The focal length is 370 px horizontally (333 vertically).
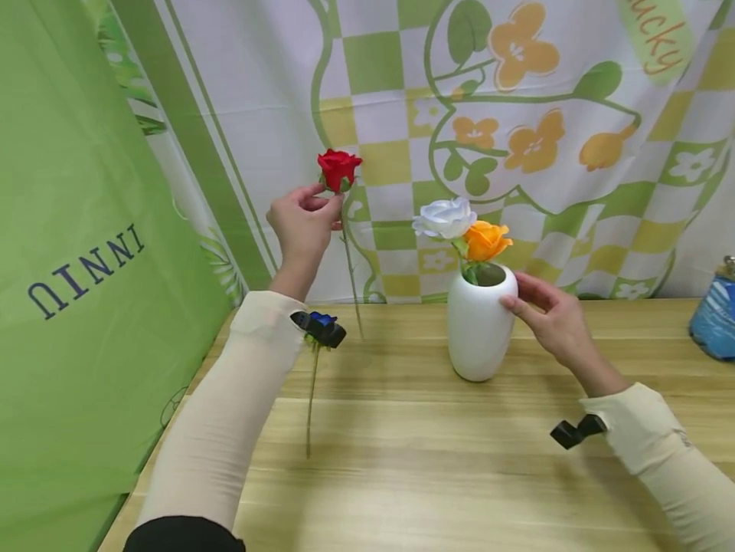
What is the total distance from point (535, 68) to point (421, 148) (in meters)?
0.17

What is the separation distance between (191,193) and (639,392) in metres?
0.72

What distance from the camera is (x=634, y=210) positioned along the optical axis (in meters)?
0.61

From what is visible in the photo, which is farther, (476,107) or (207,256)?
(207,256)

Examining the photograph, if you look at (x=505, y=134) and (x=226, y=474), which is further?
(x=505, y=134)

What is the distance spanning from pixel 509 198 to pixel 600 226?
0.17 meters

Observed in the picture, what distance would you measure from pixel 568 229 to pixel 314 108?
1.439 ft

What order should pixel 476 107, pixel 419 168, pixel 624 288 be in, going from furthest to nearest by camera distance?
1. pixel 624 288
2. pixel 419 168
3. pixel 476 107

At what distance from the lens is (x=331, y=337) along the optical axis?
1.385 ft

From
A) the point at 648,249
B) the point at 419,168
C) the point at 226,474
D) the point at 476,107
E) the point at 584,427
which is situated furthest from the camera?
the point at 648,249

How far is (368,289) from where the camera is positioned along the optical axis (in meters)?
0.79

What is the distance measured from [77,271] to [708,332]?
3.027 ft

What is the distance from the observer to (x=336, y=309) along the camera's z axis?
81.7 cm

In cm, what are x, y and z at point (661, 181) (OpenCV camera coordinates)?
(43.4, -15.4, 53.7)

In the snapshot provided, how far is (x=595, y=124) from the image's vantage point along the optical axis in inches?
18.57

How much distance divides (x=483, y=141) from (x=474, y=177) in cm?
5.5

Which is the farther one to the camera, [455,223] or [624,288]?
[624,288]

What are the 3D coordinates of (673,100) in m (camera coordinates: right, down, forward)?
(0.412, -0.261, 0.490)

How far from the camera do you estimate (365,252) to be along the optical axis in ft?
2.25

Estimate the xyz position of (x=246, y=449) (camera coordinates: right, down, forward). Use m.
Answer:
(-0.115, 0.183, 0.355)

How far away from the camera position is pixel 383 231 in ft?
2.09

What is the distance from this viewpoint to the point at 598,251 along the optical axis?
656 millimetres

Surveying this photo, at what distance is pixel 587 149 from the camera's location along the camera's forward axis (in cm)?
49.1
